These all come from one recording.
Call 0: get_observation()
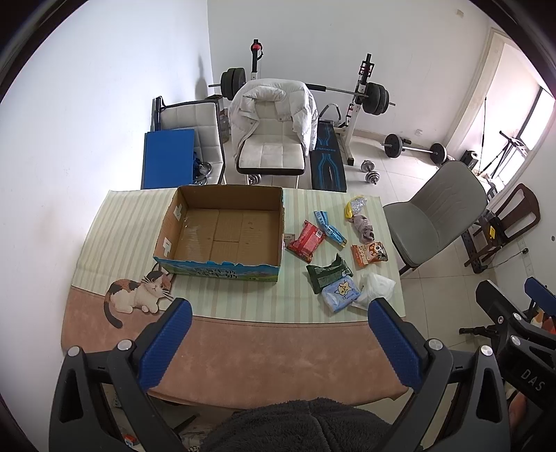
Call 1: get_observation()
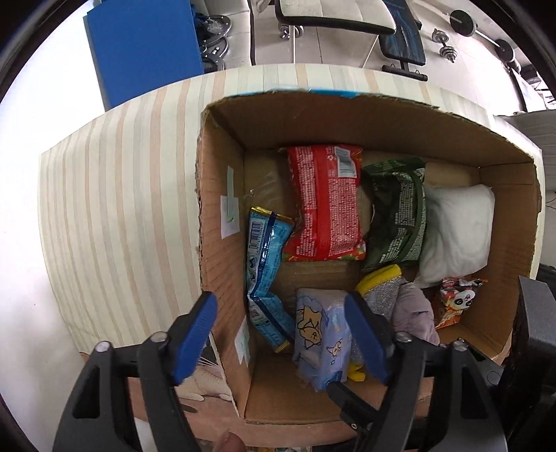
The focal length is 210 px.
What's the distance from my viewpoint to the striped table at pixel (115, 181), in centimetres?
22.1
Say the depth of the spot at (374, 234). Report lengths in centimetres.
19.1
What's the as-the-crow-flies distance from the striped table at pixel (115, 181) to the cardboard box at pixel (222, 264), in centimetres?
22.4
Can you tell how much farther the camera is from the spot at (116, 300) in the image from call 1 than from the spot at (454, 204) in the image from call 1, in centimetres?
9.8
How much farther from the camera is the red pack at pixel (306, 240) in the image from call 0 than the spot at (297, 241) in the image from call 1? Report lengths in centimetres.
44.8
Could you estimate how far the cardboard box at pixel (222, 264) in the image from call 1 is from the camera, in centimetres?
14.1
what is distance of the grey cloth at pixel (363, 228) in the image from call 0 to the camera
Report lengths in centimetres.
65.5
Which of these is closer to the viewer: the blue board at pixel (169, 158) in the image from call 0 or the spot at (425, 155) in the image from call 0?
blue board at pixel (169, 158) in the image from call 0
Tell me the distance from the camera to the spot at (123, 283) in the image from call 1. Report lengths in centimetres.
24.8
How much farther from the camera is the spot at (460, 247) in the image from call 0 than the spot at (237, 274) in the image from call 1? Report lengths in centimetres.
136.9
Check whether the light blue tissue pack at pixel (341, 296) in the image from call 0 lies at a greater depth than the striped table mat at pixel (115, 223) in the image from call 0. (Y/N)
N
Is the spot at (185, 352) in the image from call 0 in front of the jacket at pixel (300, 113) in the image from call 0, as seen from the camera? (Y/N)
Y
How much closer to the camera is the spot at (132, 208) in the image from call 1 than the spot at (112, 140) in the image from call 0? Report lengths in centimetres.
45.8
